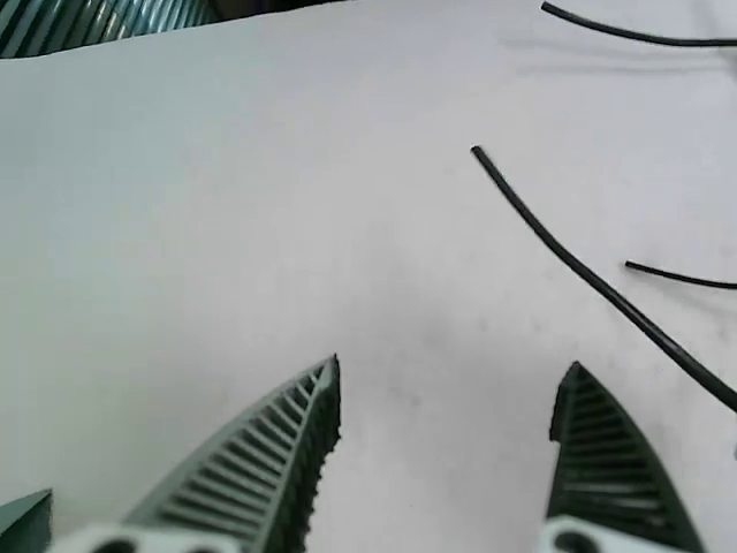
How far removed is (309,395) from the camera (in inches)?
4.38

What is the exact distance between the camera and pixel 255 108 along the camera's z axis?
1.331ft

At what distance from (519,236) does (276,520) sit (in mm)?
251

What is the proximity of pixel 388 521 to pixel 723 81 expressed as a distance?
1.083ft

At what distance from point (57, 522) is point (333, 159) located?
0.272 m

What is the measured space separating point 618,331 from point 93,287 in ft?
1.070

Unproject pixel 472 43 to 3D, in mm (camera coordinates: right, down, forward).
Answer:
(78, -174, 389)

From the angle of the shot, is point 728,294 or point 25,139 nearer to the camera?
point 728,294

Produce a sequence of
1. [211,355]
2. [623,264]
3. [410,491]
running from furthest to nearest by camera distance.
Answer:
[211,355] > [623,264] > [410,491]

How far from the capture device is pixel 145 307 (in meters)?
0.337

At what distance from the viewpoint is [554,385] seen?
261 mm

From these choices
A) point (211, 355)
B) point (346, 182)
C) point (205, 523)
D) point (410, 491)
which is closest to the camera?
point (205, 523)

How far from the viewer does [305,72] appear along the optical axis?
0.414 metres

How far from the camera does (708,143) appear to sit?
30.8cm

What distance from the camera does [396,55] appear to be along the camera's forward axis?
40.0 centimetres

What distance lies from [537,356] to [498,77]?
20.6 cm

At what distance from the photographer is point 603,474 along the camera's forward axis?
0.090m

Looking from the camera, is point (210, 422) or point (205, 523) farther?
point (210, 422)

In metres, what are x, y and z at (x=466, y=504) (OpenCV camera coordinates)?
(0.046, 0.106, 0.244)

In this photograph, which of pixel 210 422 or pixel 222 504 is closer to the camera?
pixel 222 504

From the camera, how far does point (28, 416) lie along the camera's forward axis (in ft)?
1.040

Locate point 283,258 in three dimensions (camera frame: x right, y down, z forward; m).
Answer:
(-0.054, -0.011, 0.332)

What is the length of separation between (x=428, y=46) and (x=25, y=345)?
0.353 meters
